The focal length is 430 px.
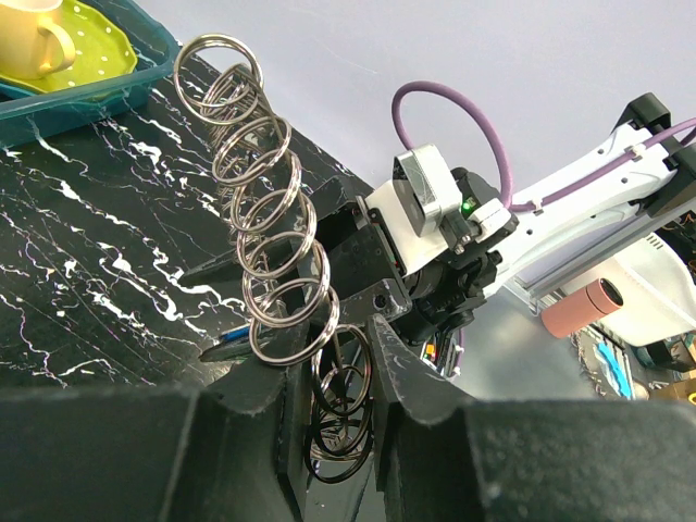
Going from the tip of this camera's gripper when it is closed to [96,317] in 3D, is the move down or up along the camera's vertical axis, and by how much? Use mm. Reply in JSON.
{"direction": "down", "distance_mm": 33}

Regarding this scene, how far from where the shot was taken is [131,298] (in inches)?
17.60

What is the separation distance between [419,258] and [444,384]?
182mm

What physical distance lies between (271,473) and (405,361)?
42 millimetres

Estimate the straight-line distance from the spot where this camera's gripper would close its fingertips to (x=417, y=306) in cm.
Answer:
42.2

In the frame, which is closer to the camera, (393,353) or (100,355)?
(393,353)

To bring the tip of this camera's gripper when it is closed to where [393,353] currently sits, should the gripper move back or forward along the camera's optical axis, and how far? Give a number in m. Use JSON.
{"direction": "back", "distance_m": 0.049}

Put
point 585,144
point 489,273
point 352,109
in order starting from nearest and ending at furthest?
point 489,273
point 585,144
point 352,109

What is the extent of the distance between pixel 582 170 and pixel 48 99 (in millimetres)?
532

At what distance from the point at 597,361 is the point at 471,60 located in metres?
0.638

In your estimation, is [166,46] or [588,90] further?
[588,90]

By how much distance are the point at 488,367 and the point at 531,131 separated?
1.283 feet

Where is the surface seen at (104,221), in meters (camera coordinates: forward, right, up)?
(0.479, -0.279, 0.050)

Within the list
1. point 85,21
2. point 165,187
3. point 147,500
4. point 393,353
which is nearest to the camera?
point 147,500

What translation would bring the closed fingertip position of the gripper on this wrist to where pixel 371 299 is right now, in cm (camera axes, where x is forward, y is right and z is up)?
(9.0, 1.4, 0.0)

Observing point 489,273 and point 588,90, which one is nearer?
point 489,273

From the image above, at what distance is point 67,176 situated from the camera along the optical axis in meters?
0.486

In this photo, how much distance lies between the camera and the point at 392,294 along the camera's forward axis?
239 millimetres

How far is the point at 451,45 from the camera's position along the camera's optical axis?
2.128 ft

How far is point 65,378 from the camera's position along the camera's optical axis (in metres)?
0.377

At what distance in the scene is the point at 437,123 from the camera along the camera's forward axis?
0.732 m

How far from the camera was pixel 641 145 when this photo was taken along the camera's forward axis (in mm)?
371

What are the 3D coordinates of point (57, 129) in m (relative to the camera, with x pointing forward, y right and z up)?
(0.501, -0.350, 0.162)

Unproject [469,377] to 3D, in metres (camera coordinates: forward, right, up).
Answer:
(0.645, 0.182, -0.172)

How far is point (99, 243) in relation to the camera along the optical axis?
0.462m

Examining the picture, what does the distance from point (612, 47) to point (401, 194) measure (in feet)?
1.776

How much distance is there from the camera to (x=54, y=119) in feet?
1.578
